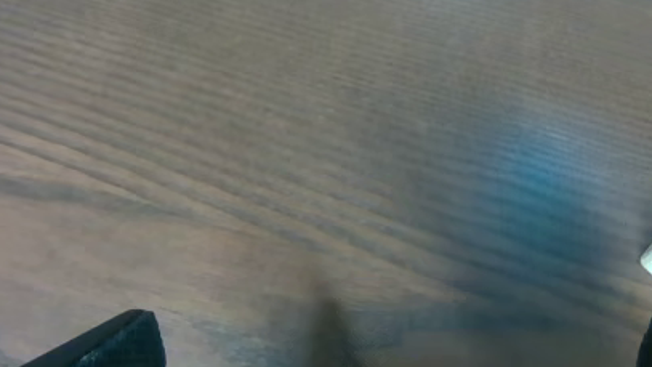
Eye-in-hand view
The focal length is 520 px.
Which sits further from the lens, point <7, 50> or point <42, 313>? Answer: point <7, 50>
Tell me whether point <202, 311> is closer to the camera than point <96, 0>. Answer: yes
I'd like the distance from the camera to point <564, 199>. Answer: about 20.0 centimetres
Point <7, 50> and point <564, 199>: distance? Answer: about 25.3 centimetres
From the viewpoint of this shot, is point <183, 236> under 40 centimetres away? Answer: yes
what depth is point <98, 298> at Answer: about 19.6 centimetres
